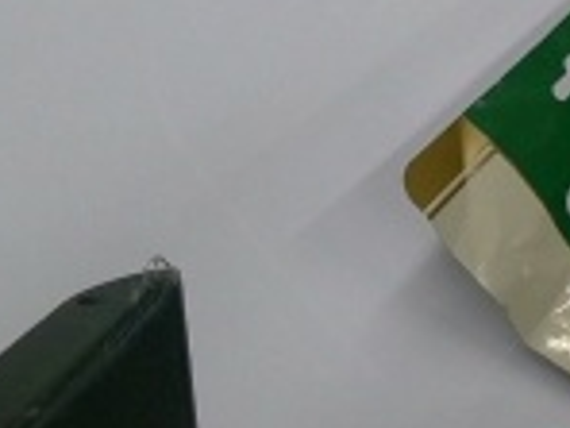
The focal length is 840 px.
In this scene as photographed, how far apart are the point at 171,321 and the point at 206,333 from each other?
126 mm

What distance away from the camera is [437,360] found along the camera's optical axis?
0.664 ft

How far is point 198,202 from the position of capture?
0.24m

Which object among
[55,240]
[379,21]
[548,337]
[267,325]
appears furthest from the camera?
[379,21]

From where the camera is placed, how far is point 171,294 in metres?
0.10

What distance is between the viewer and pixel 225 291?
224 mm

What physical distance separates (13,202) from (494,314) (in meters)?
0.14

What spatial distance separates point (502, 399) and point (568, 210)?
50 millimetres

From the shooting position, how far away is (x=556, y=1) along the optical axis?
263mm

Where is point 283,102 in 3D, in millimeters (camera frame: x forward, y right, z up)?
(257, 0, 33)

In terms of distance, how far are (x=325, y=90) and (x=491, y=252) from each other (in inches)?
3.47

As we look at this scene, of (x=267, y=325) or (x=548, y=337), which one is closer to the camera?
(x=548, y=337)

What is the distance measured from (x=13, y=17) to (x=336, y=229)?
0.14 metres

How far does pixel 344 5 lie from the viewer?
0.28 m

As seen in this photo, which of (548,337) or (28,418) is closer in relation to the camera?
(28,418)

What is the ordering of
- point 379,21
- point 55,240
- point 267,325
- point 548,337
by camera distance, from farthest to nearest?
point 379,21 → point 55,240 → point 267,325 → point 548,337

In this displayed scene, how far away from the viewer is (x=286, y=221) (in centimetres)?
23.3

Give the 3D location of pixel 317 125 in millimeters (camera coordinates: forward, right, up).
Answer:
(250, 10, 26)

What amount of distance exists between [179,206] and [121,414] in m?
0.16

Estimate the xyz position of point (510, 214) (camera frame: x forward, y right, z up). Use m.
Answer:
(0.195, 0.054, 0.000)

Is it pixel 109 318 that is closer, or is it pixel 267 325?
pixel 109 318

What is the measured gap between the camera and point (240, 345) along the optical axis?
0.704 feet

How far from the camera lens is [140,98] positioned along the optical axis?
0.27 meters
